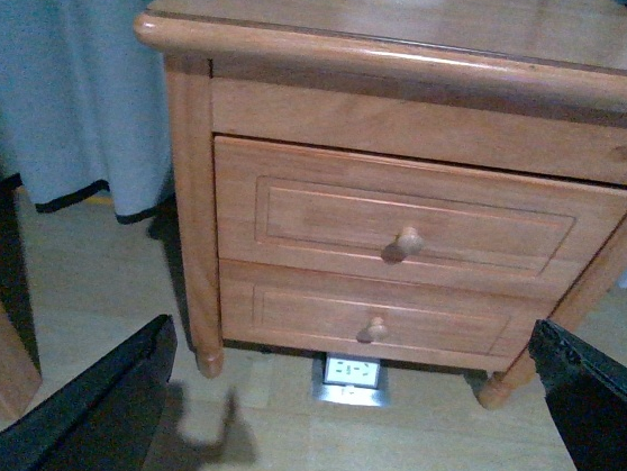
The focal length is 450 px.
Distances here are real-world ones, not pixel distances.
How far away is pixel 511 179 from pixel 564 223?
75mm

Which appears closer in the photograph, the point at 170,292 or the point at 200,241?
the point at 200,241

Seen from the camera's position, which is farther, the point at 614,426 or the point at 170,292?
the point at 170,292

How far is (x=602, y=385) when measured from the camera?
0.260ft

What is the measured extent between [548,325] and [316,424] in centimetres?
56.8

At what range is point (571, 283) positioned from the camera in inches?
17.60

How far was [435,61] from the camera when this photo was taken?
31.2cm

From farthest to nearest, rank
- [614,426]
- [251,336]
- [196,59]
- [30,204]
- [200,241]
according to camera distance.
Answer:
1. [30,204]
2. [251,336]
3. [200,241]
4. [196,59]
5. [614,426]

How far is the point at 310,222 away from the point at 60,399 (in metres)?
0.353

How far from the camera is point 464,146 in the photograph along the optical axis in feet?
1.175

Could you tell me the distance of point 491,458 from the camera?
1.953 feet

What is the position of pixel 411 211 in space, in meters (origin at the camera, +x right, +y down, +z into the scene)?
(0.087, -0.021, 0.401)

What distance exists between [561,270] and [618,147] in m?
0.133

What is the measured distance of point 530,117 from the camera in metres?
0.339

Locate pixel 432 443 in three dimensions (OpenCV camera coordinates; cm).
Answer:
(16.1, 28.3, 60.3)

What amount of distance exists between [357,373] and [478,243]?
0.320 m

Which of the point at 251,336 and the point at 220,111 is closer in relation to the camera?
the point at 220,111

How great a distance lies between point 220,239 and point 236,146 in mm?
107

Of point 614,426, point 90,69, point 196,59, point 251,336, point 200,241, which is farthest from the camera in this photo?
point 90,69

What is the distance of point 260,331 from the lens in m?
0.549

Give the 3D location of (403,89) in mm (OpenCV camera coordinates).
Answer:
(67, -108, 333)

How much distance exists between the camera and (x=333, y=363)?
64.3 centimetres

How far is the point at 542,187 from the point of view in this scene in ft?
1.230
